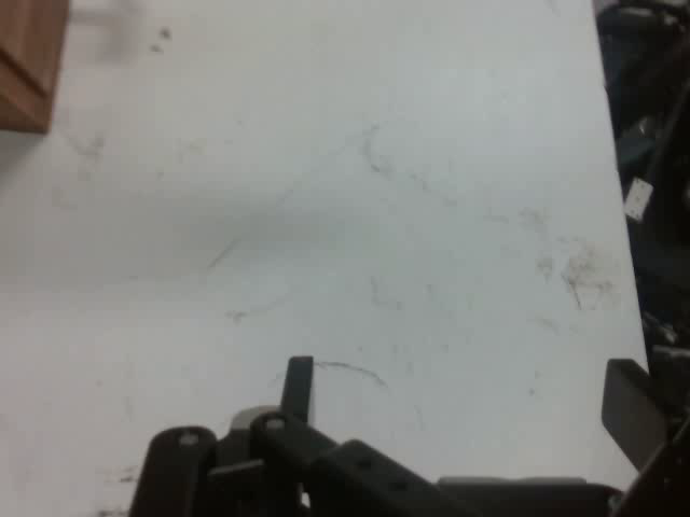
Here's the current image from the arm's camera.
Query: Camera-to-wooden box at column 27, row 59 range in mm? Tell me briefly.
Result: It's roughly 344 millimetres from the lens.
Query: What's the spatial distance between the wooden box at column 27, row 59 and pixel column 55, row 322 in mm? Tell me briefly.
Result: I get 142 millimetres.
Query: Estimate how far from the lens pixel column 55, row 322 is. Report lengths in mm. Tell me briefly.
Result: That's 366 millimetres.
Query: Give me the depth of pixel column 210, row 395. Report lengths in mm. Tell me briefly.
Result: Roughly 364 millimetres from the viewpoint.
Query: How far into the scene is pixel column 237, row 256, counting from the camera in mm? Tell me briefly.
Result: Depth: 377 millimetres.
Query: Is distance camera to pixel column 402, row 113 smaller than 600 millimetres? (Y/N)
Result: Y.
